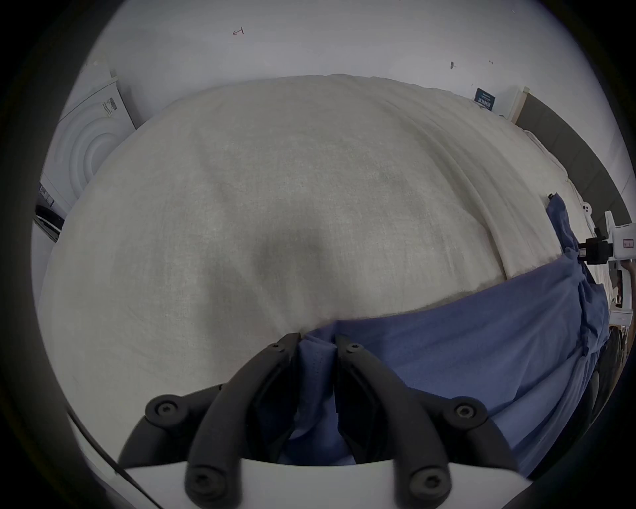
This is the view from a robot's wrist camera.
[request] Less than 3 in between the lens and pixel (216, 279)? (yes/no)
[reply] No
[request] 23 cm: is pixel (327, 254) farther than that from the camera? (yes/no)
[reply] No
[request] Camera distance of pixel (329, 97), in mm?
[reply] 274
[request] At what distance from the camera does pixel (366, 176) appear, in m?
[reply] 0.154
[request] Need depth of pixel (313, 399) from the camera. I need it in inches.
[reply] 3.1
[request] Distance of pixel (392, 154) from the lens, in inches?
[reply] 6.8
